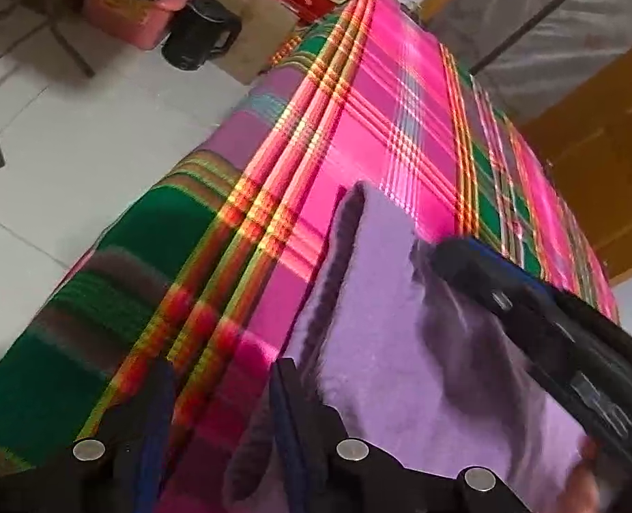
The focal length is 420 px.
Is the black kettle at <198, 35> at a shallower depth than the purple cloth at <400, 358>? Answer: Nope
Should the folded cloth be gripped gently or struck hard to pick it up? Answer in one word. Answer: Gently
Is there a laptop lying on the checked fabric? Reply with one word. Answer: No
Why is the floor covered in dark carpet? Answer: The floor isn't dark carpet; it's pale tile.
